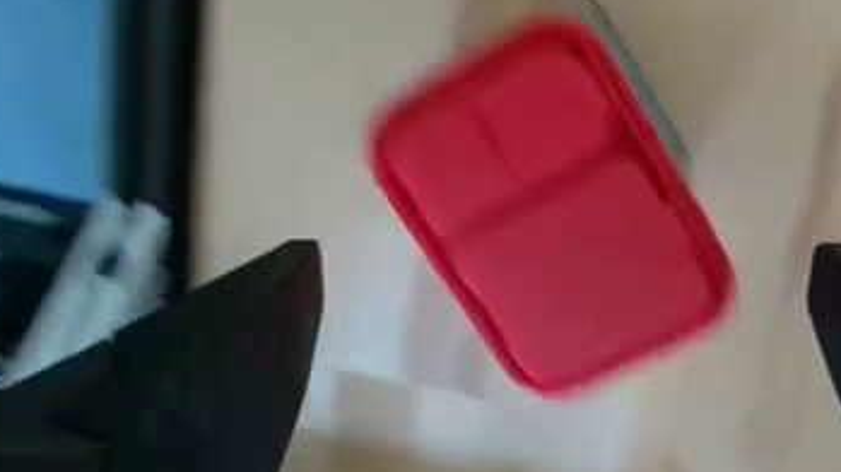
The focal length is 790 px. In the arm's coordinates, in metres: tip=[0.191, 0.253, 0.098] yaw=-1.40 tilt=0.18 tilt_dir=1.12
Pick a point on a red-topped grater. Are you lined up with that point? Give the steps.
Red-topped grater: pixel (553, 205)
Going straight down, the gripper lands at: (585, 209)
Gap right in the image ~ -0.006 m
Gap up in the image ~ 0.000 m
Image right, in the arm's axes = (cos(yaw), sin(yaw)) = (cos(-1.40), sin(-1.40)) = (0.170, -0.985)
Image up, in the arm's axes = (-sin(yaw), cos(yaw)) = (0.985, 0.170)
Move = gap right * image right + gap up * image up = -0.006 * (0.170, -0.985) + 0.000 * (0.985, 0.170) = (-0.001, 0.006) m
Goal = tip + move = (0.191, 0.253) + (-0.001, 0.006) = (0.190, 0.259) m
Length of the move = sqrt((-0.001)**2 + 0.006**2) = 0.006 m
Lined up (within 0.02 m)? 0.006 < 0.02, so yes
